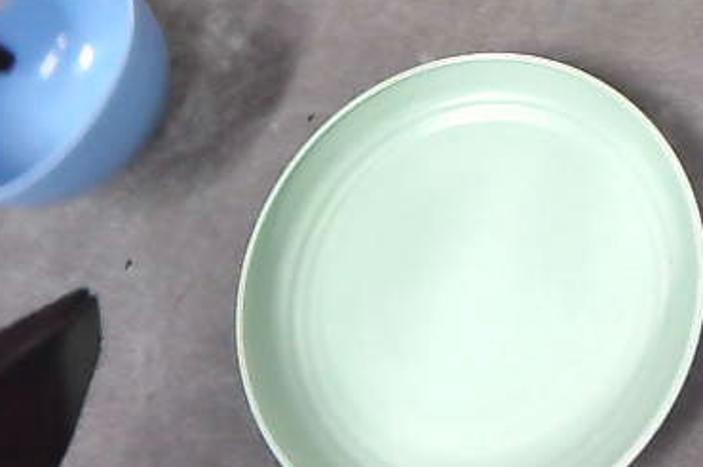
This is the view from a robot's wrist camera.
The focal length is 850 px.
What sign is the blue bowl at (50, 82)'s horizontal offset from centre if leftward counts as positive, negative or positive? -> Positive.
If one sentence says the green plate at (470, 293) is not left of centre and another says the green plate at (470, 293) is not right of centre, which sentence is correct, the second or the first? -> The first.
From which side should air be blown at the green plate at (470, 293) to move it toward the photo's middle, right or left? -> Right.
